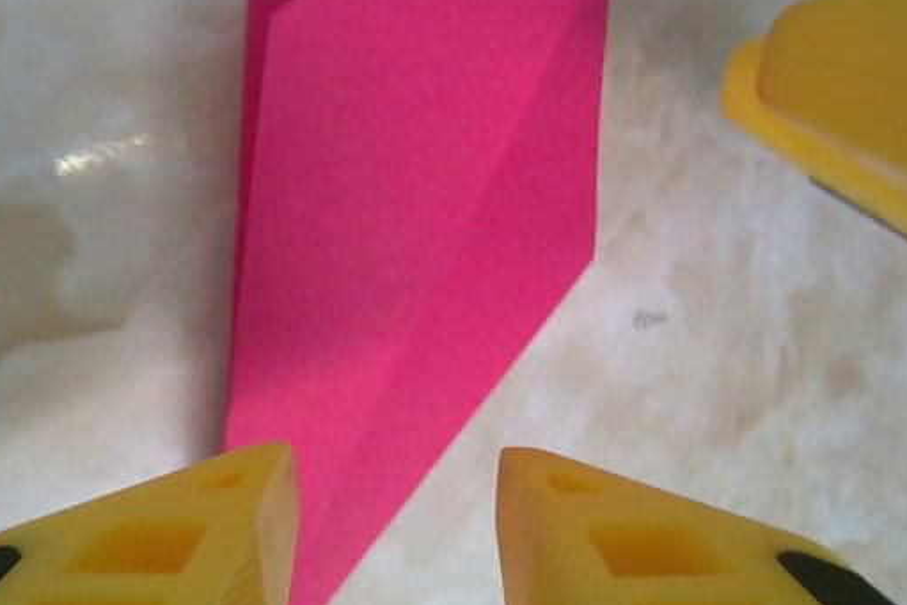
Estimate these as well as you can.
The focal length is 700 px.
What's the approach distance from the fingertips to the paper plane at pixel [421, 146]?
approx. 0.070 m

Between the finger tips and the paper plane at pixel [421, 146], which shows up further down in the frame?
the finger tips

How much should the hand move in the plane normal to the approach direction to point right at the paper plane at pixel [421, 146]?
right by 0.005 m, up by 0.022 m

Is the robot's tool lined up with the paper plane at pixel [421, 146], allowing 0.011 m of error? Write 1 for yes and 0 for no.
0

